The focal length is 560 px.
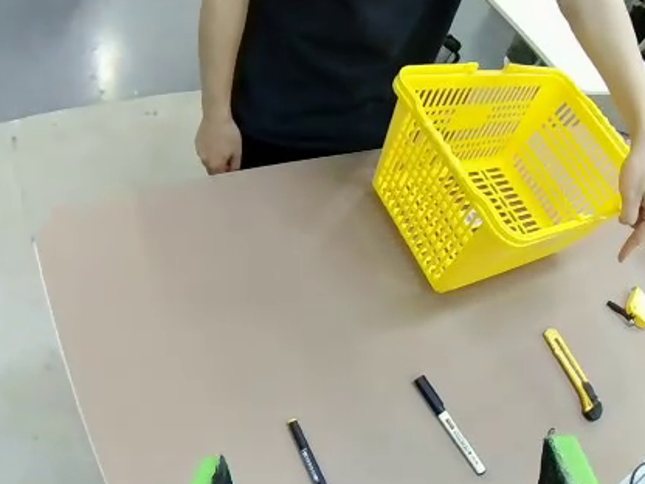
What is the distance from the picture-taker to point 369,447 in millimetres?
575

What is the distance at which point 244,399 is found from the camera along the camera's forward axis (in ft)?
1.848

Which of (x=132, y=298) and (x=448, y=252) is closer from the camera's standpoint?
(x=132, y=298)

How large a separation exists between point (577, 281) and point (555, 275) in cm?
4.8

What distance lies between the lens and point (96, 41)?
2.070m

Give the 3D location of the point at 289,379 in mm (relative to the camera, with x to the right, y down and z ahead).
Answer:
(-37, 147, 592)

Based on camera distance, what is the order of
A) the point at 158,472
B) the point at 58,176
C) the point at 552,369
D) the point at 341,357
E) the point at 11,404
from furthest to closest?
the point at 58,176
the point at 11,404
the point at 552,369
the point at 341,357
the point at 158,472

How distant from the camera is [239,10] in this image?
695 millimetres

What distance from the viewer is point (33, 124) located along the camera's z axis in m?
1.734

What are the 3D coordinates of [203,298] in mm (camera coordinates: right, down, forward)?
(-132, 62, 612)

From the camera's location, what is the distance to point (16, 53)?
6.269ft

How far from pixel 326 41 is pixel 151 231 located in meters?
0.345

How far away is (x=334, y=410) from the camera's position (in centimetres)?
58.8

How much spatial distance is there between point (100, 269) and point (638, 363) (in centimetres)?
78.6

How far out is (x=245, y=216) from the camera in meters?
0.690

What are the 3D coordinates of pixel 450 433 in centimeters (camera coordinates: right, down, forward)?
(14.8, 22.1, 61.2)

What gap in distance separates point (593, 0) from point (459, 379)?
0.508 m

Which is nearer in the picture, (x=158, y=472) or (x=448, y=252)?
(x=158, y=472)

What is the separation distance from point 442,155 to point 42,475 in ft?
3.915

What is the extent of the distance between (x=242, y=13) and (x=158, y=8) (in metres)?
1.876

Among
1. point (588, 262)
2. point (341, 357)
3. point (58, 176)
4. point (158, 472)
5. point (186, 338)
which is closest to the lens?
point (158, 472)

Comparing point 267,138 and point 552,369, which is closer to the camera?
point 552,369

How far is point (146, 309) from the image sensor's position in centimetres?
58.4
